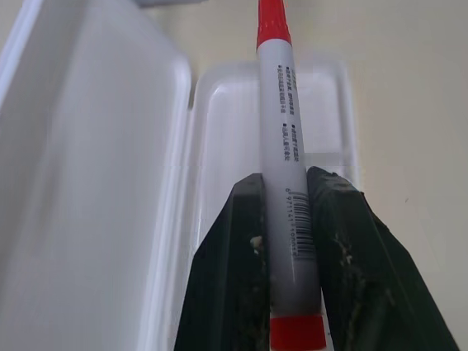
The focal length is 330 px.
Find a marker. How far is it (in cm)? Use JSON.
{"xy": [297, 329], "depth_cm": 7.4}
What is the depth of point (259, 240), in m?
0.068
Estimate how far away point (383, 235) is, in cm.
6.7
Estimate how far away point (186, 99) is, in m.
0.208
